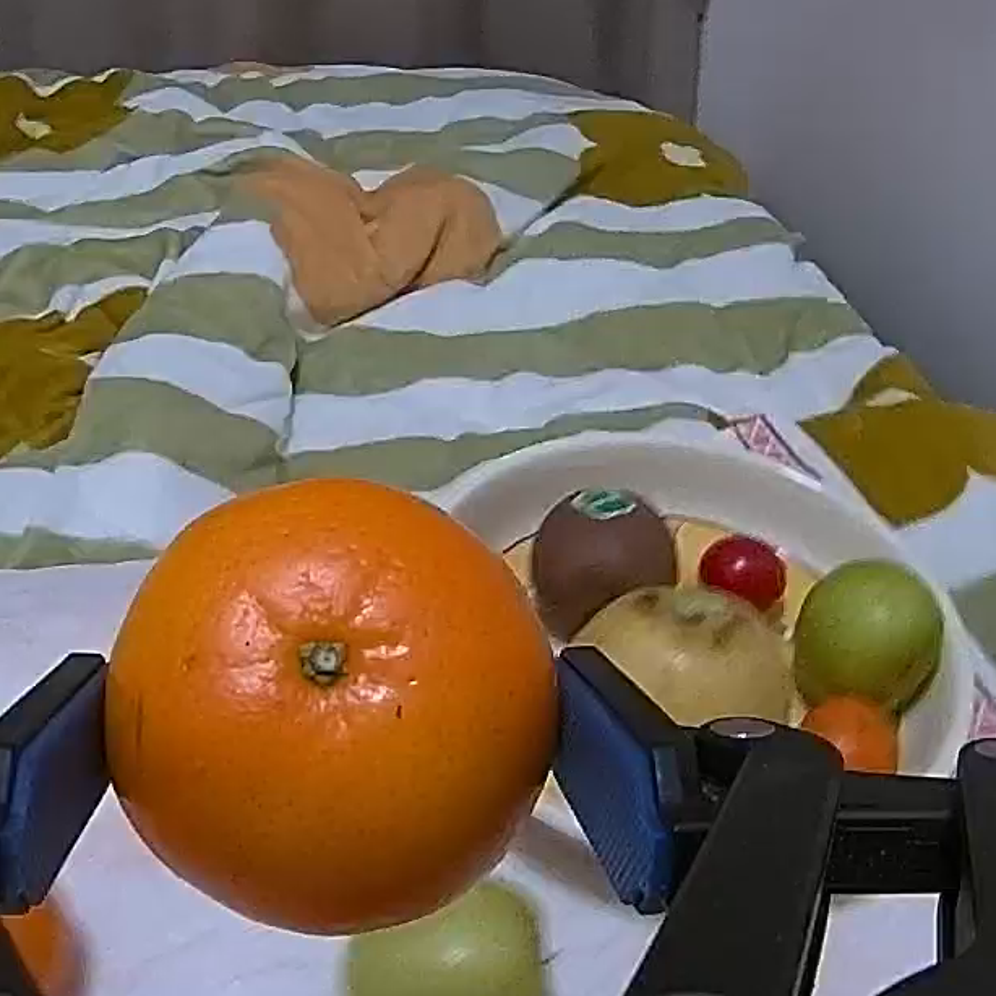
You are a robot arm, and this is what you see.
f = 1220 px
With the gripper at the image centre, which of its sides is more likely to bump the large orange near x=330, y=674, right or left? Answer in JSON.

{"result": "left"}

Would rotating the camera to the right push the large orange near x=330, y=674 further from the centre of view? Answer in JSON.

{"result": "yes"}

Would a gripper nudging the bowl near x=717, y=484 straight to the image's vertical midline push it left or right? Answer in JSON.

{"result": "left"}

